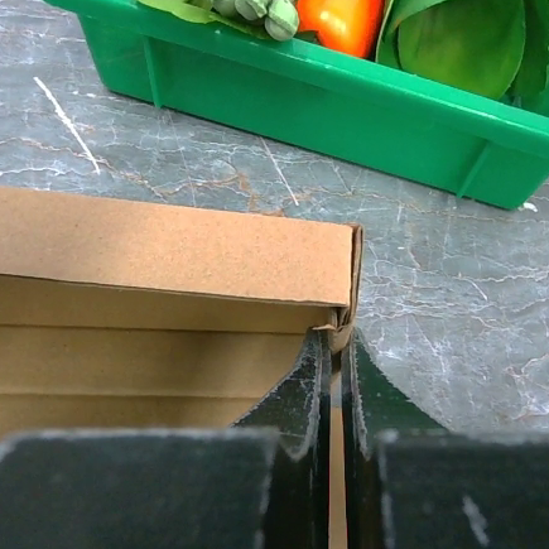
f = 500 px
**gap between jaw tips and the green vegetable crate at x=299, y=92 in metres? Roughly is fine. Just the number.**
0.12

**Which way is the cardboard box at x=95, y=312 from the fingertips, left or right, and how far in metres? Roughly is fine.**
left 0.08

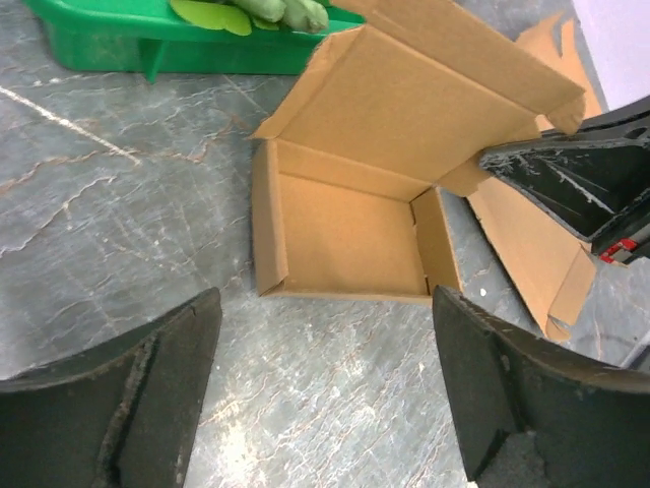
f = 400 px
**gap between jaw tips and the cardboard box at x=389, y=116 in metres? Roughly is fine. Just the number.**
0.11

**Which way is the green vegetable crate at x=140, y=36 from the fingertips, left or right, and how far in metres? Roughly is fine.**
left 0.07

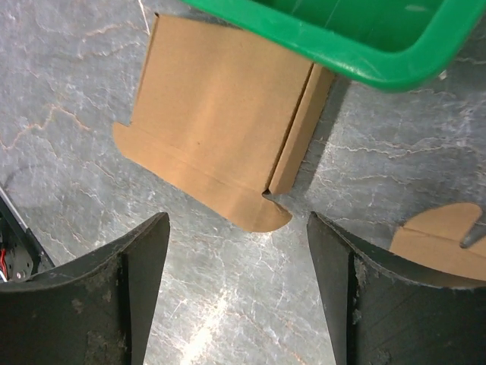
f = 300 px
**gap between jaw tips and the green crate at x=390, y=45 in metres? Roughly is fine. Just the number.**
0.12

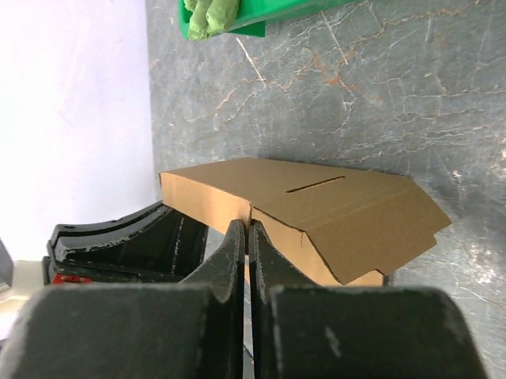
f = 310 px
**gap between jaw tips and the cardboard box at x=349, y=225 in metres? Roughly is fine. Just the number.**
0.05

